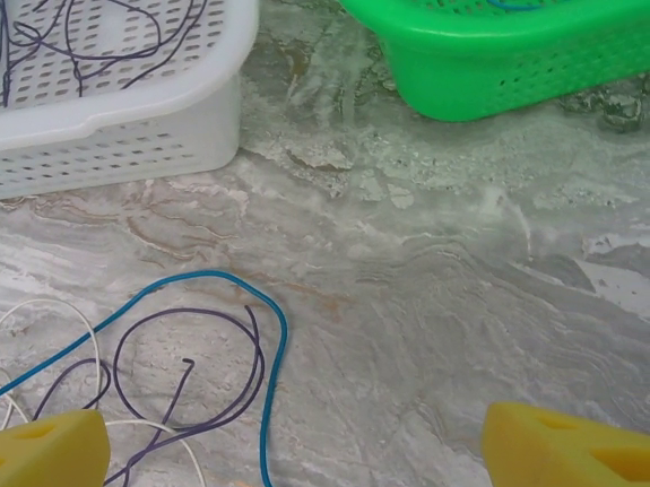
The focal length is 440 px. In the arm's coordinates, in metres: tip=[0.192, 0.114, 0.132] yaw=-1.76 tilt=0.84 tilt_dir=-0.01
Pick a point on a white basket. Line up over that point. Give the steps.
White basket: pixel (171, 124)
Going straight down, the gripper lands at: (346, 432)
Error right in the image ≈ -0.061 m
Error up in the image ≈ 0.126 m
Image right, in the arm's axes = (cos(yaw), sin(yaw)) = (cos(-1.76), sin(-1.76)) = (-0.188, -0.982)
Image up, in the arm's axes = (-sin(yaw), cos(yaw)) = (0.982, -0.188)
Move = error right · image right + error up · image up = -0.061 · (-0.188, -0.982) + 0.126 · (0.982, -0.188) = (0.135, 0.036) m
New position = tip + move = (0.192, 0.114) + (0.135, 0.036) = (0.327, 0.150) m
Distance to move = √(0.135² + 0.036²) = 0.140 m
Lined up before the move (within 0.02 m)? 0.140 ≥ 0.02, so no
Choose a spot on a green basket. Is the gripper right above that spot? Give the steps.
Green basket: pixel (458, 50)
Going straight down, the gripper lands at: (346, 432)
Error right in the image ≈ 0.057 m
Error up in the image ≈ 0.124 m
Image right, in the arm's axes = (cos(yaw), sin(yaw)) = (cos(-1.76), sin(-1.76)) = (-0.188, -0.982)
Image up, in the arm's axes = (-sin(yaw), cos(yaw)) = (0.982, -0.188)
Move = error right · image right + error up · image up = 0.057 · (-0.188, -0.982) + 0.124 · (0.982, -0.188) = (0.111, -0.079) m
New position = tip + move = (0.192, 0.114) + (0.111, -0.079) = (0.303, 0.035) m
Distance to move = √(0.111² + (-0.079)²) = 0.136 m
Lined up (within 0.02 m)? 0.136 ≥ 0.02, so no
